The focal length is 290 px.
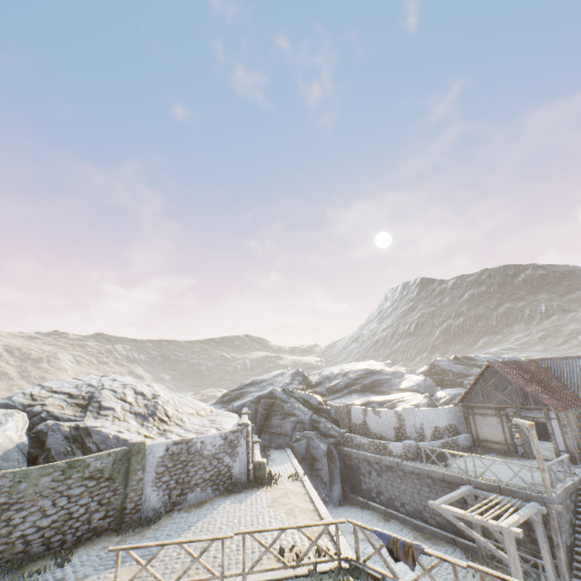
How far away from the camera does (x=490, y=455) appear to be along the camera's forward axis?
63.2 feet

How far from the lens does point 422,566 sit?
24.7ft

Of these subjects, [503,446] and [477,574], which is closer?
[477,574]

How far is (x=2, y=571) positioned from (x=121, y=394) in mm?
13183

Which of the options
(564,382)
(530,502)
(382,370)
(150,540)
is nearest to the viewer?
(150,540)

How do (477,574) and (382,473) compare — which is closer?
(477,574)

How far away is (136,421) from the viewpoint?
19.4 meters

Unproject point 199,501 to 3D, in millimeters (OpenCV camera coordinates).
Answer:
(-4488, 10382, 14289)

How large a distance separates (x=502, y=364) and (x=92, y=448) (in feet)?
82.9

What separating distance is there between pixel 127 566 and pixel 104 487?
3.51 meters

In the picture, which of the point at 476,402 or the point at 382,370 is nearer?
the point at 476,402

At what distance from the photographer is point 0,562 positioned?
31.8 feet

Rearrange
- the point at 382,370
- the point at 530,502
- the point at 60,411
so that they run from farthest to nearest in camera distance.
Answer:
the point at 382,370
the point at 60,411
the point at 530,502

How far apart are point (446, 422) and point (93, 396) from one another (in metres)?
25.3

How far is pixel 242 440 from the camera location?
16.7 m

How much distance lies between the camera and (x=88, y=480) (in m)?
11.7

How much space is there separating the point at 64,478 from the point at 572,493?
22688mm

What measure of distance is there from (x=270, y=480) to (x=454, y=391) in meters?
25.6

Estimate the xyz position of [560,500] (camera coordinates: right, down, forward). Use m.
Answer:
(12.27, 9.55, 13.20)

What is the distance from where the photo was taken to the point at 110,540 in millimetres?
11172

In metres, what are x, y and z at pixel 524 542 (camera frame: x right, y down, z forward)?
(10.61, 11.43, 13.18)

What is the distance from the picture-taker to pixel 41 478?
1081cm

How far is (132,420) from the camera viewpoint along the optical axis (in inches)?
758
